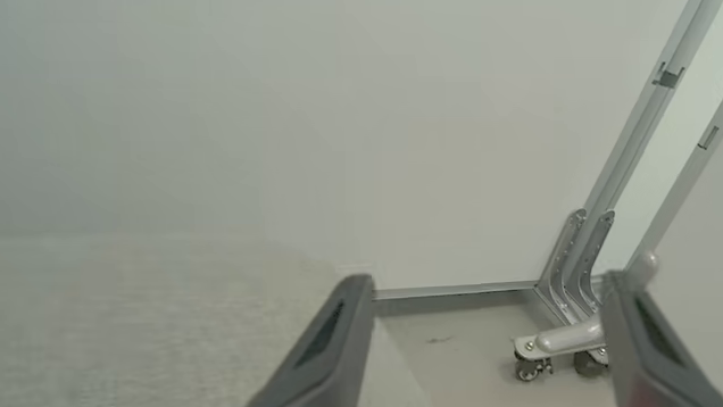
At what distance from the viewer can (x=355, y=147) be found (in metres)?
0.703

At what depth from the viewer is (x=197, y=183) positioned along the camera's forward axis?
0.673 metres

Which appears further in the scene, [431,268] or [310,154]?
[431,268]

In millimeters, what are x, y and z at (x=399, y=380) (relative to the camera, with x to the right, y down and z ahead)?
(21, 102, 322)

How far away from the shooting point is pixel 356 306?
9.6 cm

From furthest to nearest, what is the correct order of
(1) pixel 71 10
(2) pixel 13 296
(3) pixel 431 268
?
(3) pixel 431 268 > (1) pixel 71 10 > (2) pixel 13 296

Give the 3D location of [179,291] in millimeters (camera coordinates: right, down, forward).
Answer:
(-102, 51, 346)

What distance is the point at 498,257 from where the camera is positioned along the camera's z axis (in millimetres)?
886

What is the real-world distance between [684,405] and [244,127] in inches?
24.32

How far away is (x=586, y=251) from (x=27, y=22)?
795 mm

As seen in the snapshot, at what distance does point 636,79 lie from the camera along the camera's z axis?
0.768 meters

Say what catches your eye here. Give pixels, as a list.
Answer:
- grey floor (492,403)

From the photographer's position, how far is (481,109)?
0.722 m

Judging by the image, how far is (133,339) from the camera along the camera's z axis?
30.5 cm

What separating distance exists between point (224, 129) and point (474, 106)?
29.7cm

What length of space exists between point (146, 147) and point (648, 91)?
26.12 inches

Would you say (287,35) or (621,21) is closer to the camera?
(287,35)

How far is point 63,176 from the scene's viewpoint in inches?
24.81
